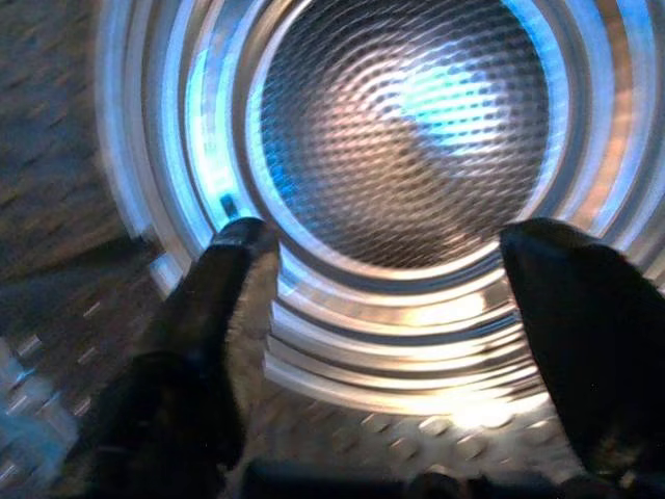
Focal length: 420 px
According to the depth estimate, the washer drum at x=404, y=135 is 44 cm from the camera.
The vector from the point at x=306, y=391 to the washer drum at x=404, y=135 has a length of 29 cm.
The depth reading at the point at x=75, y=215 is 41 cm.
